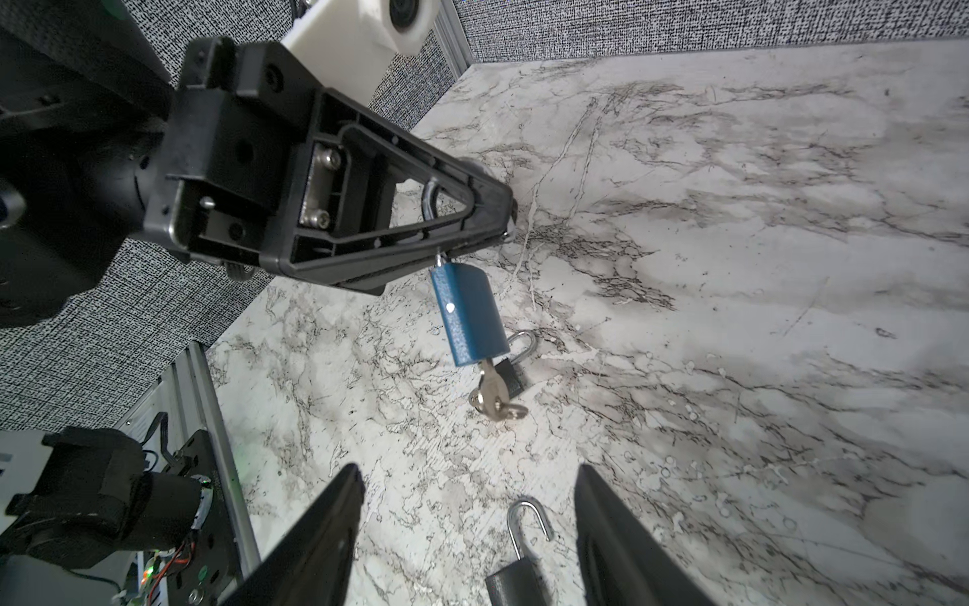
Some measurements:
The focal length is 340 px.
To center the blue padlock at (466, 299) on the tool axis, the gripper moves zero centimetres to the left and three centimetres up.
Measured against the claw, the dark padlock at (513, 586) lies right.
